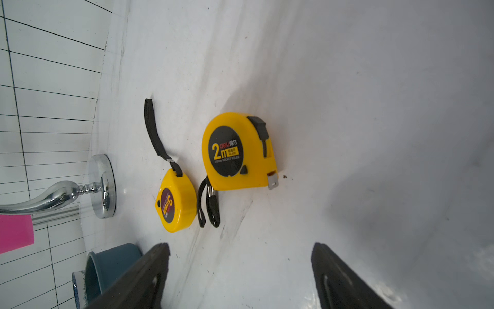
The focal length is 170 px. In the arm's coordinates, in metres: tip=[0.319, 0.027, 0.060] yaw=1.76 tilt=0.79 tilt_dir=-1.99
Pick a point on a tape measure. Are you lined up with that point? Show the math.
Tape measure: pixel (239, 160)
Where the gripper would land if lowered vertically: (281, 224)
Error right in the image ≈ -0.019 m
Error up in the image ≈ 0.046 m
Image right, in the arm's axes = (cos(yaw), sin(yaw)) = (cos(1.76), sin(1.76)) = (-0.188, 0.982)
Image up, in the arm's axes = (-sin(yaw), cos(yaw)) = (-0.982, -0.188)
Move = error right × image right + error up × image up = -0.019 × (-0.188, 0.982) + 0.046 × (-0.982, -0.188) = (-0.042, -0.027) m
Target = tip + move = (0.319, 0.027) + (-0.042, -0.027) = (0.277, 0.000) m
Distance to move = √((-0.042)² + (-0.027)²) = 0.050 m
Lined up (within 0.02 m)? 0.050 ≥ 0.02, so no
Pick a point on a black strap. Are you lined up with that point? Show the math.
Black strap: pixel (150, 120)
Where the gripper would land if lowered vertically: (281, 224)
Error right in the image ≈ -0.197 m
Error up in the image ≈ 0.089 m
Image right, in the arm's axes = (cos(yaw), sin(yaw)) = (cos(1.76), sin(1.76)) = (-0.188, 0.982)
Image up, in the arm's axes = (-sin(yaw), cos(yaw)) = (-0.982, -0.188)
Move = error right × image right + error up × image up = -0.197 × (-0.188, 0.982) + 0.089 × (-0.982, -0.188) = (-0.050, -0.210) m
Target = tip + move = (0.319, 0.027) + (-0.050, -0.210) = (0.269, -0.183) m
Distance to move = √((-0.050)² + (-0.210)²) = 0.216 m
Lined up (within 0.02 m)? 0.216 ≥ 0.02, so no
